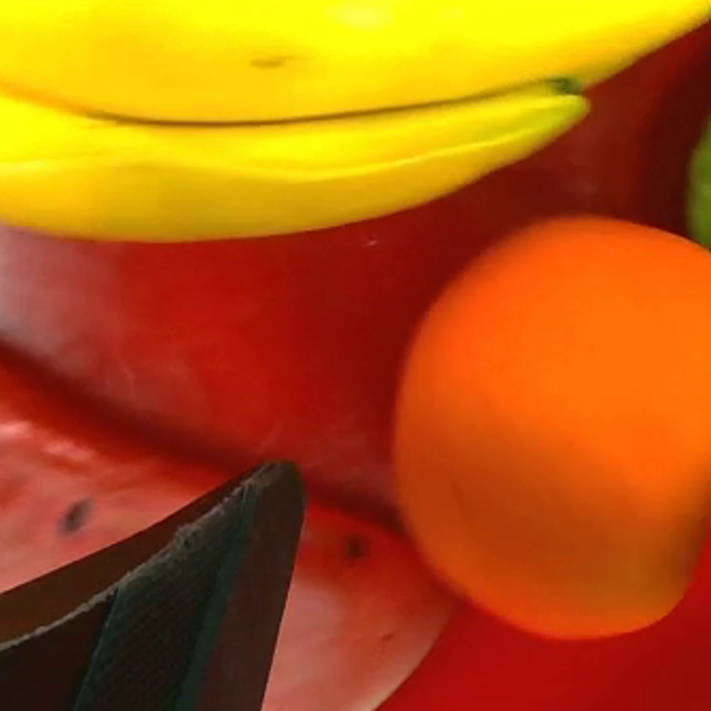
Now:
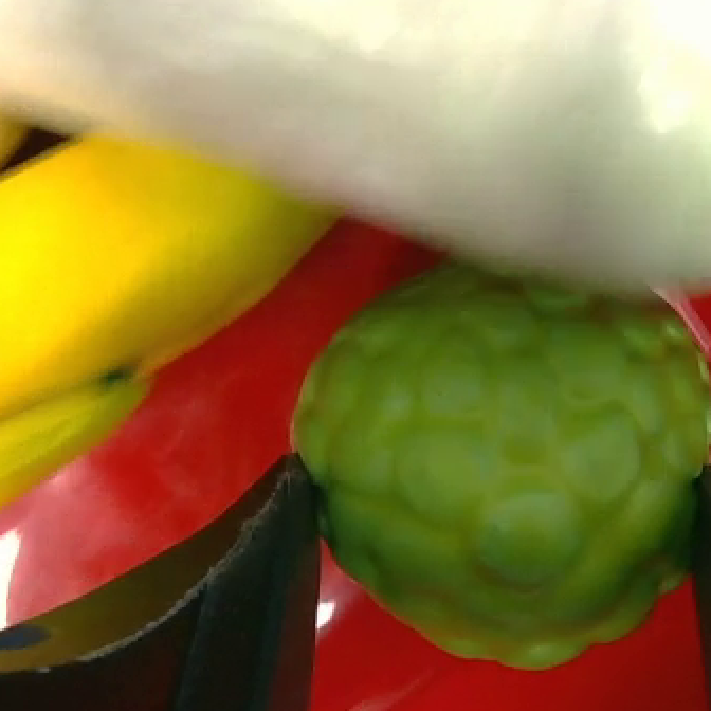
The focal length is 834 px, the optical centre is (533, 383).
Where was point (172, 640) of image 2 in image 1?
on the gripper
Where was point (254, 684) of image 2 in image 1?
on the gripper
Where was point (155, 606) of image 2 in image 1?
on the gripper
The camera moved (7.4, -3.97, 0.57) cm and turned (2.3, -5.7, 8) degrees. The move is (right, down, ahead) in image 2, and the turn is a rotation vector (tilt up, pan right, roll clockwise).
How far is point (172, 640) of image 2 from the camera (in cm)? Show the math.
Same point in image 1: it moves with the camera, so can't triangulate
Estimated depth ≈ 7.8 cm
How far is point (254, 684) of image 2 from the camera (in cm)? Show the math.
Same point in image 1: it moves with the camera, so can't triangulate
Estimated depth ≈ 10.1 cm
